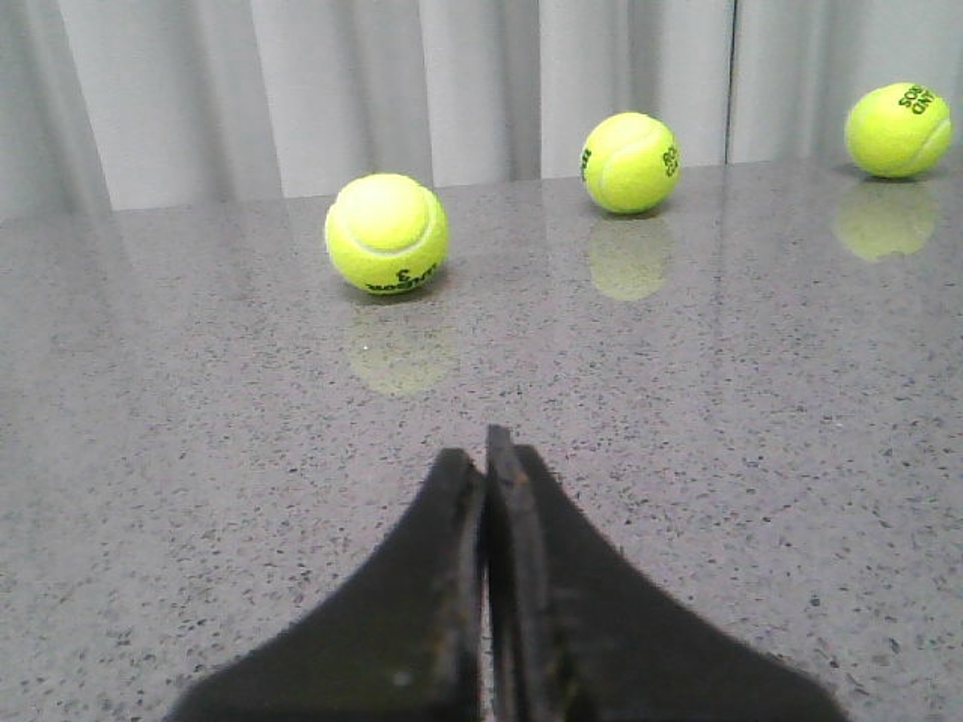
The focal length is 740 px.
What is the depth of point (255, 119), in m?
0.637
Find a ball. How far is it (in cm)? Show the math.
Position in the image: (385, 224)
Endpoints: (325, 233), (447, 233)
Span in pixels = 447 - 325 = 122 px
True span ≈ 6.6 cm
Depth = focal length * true span / span in pixels = 740 * 6.6 / 122 = 40.0 cm
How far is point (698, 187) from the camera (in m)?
0.570
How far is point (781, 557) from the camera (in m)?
0.209
